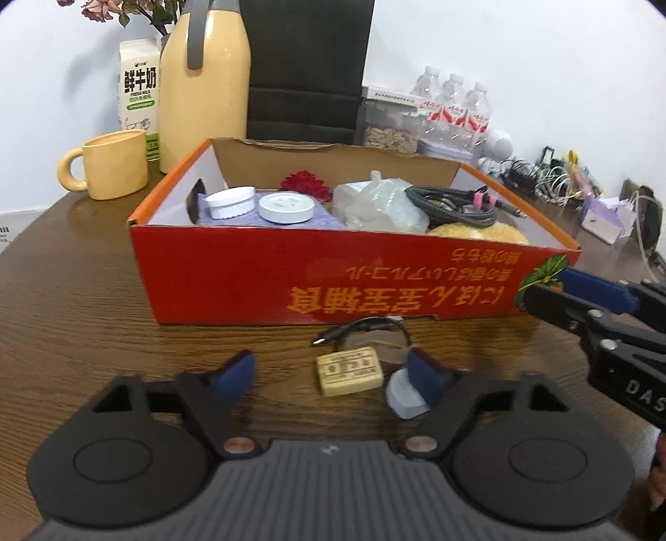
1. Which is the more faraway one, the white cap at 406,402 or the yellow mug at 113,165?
yellow mug
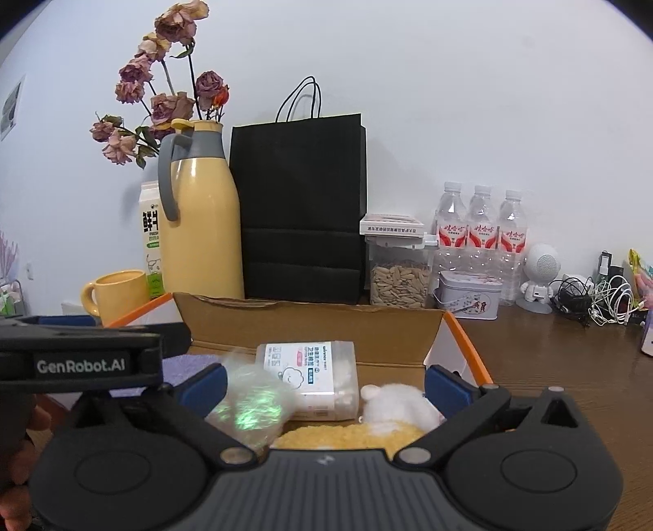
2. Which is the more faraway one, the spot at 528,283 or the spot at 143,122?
spot at 143,122
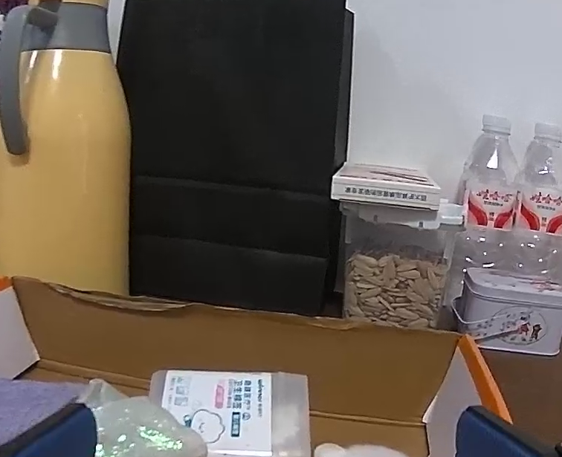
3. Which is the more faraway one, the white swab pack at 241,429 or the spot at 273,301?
spot at 273,301
